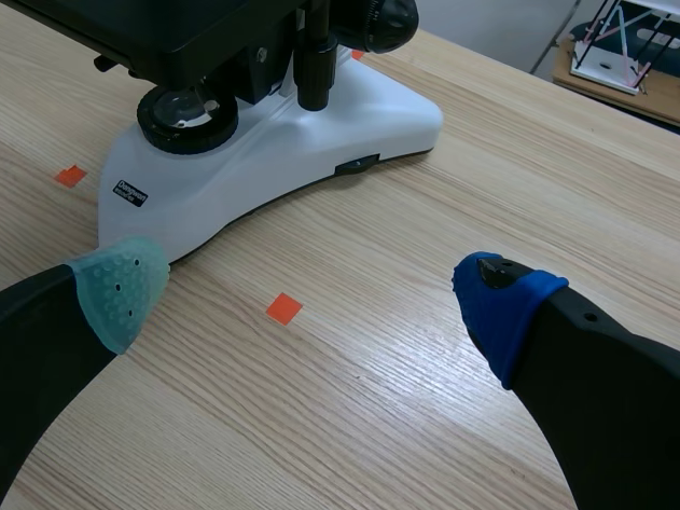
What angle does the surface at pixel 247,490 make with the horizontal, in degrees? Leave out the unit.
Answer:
0
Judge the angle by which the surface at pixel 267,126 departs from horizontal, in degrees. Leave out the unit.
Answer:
27
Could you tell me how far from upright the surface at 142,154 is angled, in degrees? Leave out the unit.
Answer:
60
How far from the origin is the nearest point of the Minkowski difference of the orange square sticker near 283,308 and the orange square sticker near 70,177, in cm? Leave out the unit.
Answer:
19.5
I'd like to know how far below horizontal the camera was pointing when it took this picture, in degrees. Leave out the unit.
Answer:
59
